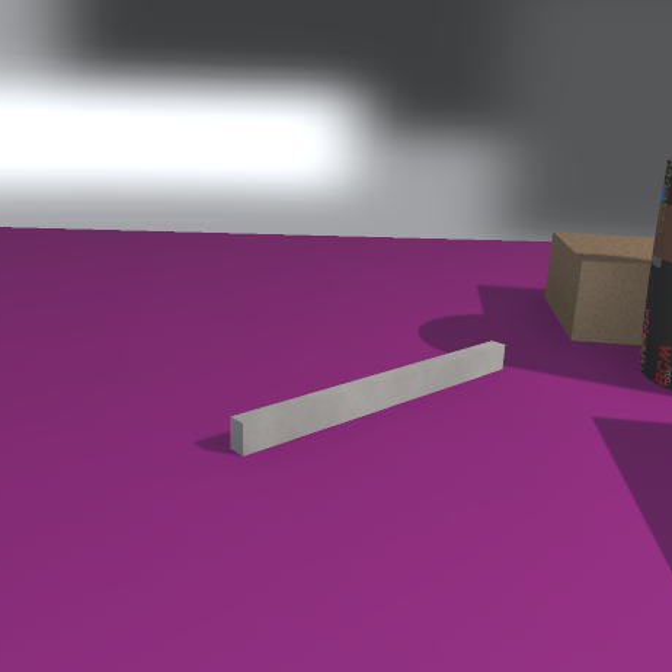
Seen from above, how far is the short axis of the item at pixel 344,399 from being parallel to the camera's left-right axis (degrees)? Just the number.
47

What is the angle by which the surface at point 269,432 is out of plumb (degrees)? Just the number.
0

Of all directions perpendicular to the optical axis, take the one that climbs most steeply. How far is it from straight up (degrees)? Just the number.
17

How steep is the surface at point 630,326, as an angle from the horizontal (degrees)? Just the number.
90

